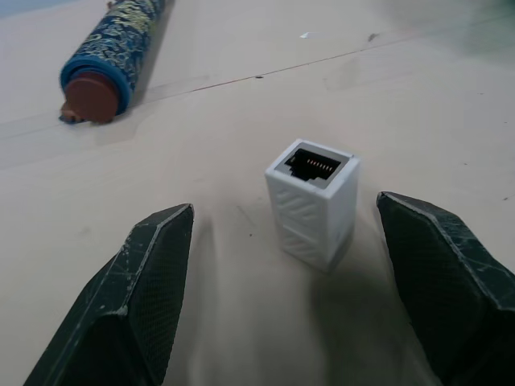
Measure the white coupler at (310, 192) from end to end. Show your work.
Physical span ~ 3.6 cm
Endpoints: (292, 255), (325, 146)
Span in pixels = sqrt((325 - 292)**2 + (255 - 146)**2) = 114 px
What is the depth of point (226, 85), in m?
0.186
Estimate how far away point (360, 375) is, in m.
0.076
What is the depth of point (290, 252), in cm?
10.3
